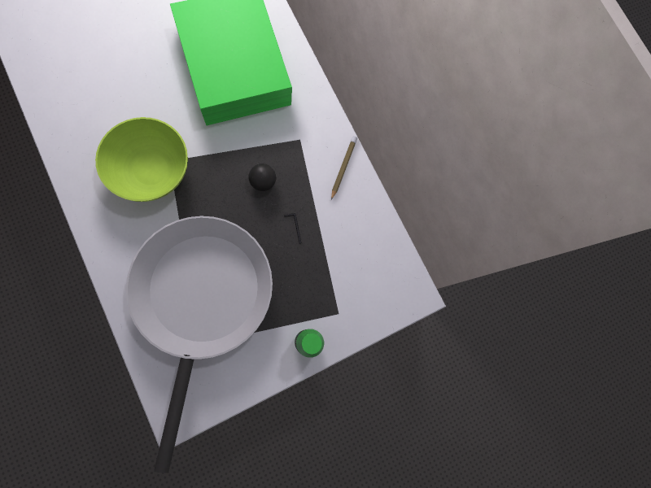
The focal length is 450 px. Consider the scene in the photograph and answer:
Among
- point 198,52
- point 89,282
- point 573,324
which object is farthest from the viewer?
point 573,324

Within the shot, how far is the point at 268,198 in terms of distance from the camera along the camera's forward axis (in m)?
0.835

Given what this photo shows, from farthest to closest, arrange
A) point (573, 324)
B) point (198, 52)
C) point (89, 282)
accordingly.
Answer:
point (573, 324)
point (89, 282)
point (198, 52)

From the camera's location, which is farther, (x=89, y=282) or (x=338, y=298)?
(x=89, y=282)

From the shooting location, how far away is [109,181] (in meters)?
0.775

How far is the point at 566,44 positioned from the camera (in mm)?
653

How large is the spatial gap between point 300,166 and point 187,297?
12.53 inches

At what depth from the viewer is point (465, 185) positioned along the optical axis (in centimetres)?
108.3

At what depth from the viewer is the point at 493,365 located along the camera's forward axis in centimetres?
175.0

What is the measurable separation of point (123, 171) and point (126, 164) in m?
0.014

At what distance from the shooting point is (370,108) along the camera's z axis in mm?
1413

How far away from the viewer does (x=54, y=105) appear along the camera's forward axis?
83.1cm

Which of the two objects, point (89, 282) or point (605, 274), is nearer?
point (89, 282)

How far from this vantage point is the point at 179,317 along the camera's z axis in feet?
2.540

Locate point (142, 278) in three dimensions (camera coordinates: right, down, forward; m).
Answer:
(-0.313, 0.059, 0.765)

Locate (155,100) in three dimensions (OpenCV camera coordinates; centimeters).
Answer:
(-32.5, -27.4, 85.2)

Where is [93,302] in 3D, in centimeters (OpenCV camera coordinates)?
(-85.5, 21.8, 165.0)

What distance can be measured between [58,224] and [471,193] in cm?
149.8

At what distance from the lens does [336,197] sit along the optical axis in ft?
2.786

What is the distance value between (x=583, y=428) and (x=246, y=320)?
1.598 meters

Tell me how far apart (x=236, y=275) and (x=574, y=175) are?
0.602 metres

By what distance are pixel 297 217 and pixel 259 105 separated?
22.3 cm

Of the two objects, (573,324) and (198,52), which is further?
(573,324)
